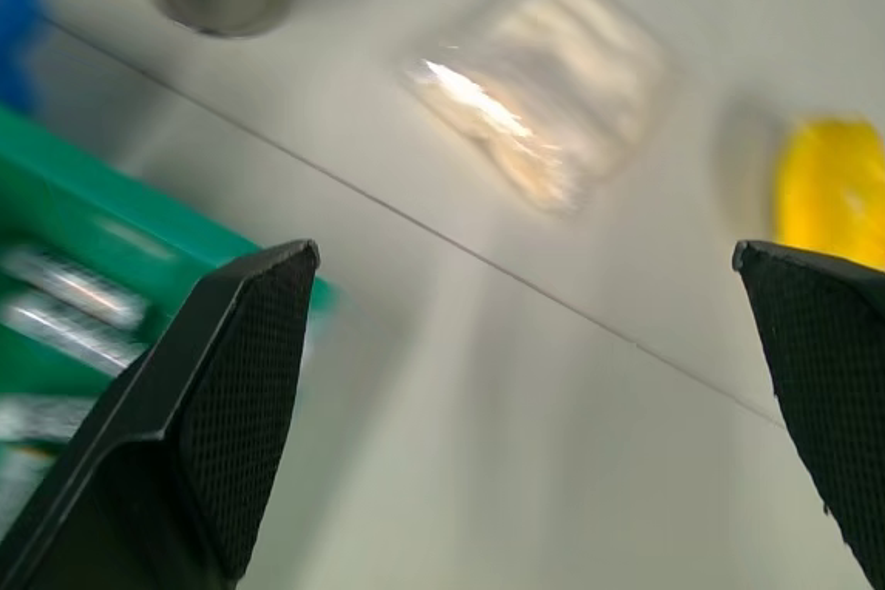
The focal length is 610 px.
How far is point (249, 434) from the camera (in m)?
0.07
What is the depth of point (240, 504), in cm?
6.8
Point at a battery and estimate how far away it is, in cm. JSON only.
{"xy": [70, 281], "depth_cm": 20.0}
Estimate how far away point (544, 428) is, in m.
0.25
